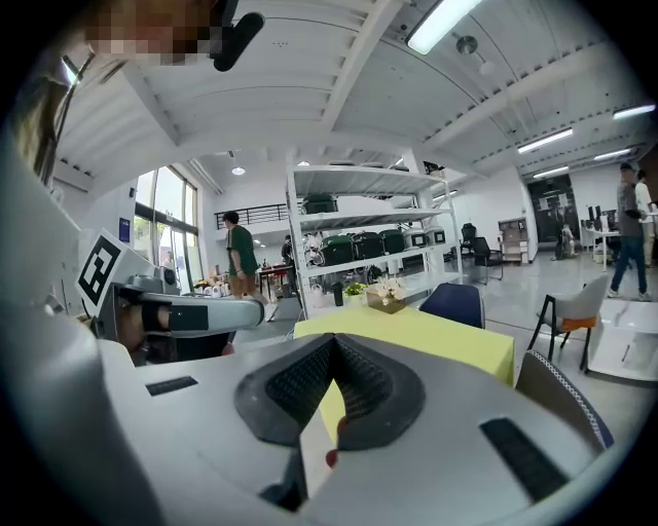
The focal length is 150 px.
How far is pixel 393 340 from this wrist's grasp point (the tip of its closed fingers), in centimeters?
58.3

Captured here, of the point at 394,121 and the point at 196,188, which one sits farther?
the point at 196,188

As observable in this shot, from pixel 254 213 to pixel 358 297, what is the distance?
6.404m

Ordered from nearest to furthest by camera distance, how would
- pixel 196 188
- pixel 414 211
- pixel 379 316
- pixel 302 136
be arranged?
pixel 379 316, pixel 414 211, pixel 302 136, pixel 196 188

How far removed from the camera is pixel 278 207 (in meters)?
6.225

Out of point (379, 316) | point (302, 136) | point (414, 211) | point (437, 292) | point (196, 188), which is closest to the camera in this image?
point (379, 316)

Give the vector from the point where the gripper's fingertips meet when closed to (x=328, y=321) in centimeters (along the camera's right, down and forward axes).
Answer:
(-2.2, 31.3, 75.6)

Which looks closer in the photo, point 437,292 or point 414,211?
point 437,292

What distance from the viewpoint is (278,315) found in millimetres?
2653

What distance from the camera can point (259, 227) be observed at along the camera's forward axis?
20.011ft

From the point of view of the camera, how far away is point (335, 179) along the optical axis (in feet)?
4.778

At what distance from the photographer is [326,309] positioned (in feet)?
4.251

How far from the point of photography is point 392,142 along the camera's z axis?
6.799ft

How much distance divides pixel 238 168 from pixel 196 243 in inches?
132.68

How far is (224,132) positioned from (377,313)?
2546mm

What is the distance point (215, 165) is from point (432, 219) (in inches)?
287.80

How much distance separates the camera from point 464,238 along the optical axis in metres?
4.262

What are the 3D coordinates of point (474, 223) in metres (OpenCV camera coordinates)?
(4.522, -1.118, 3.894)

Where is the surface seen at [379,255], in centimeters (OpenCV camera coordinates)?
(44.2, -2.8, 143.9)

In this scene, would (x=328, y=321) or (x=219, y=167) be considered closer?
(x=328, y=321)

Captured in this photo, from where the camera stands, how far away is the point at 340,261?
130.4 centimetres

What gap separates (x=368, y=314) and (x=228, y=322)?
835 millimetres

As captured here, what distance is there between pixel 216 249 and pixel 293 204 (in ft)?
22.028

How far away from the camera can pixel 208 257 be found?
5.154m

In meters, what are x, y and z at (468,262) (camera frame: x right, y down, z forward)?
(4.229, 0.135, 3.962)

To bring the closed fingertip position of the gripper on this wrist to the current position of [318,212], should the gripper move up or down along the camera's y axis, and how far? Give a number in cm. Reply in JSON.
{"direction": "up", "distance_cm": 47.5}

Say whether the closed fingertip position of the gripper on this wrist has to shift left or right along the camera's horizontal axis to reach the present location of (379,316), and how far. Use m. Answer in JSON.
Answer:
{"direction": "right", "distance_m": 0.257}
